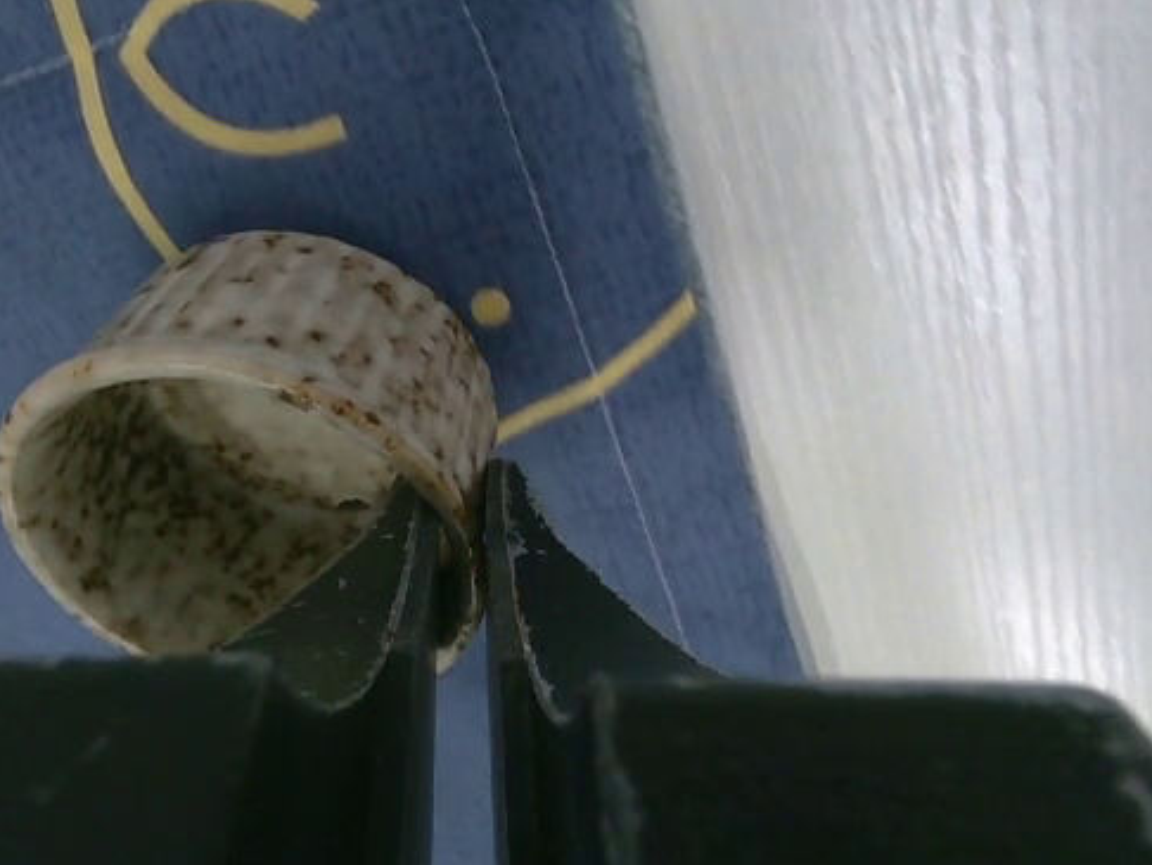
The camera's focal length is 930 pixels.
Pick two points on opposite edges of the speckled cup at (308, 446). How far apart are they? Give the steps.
True size ≈ 6.7 cm
Edges: (2, 432), (487, 455)
Size in pixels = √((487 - 2)² + (455 - 432)²) = 486 px
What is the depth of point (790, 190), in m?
0.143
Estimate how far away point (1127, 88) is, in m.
0.129
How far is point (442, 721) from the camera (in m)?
0.062
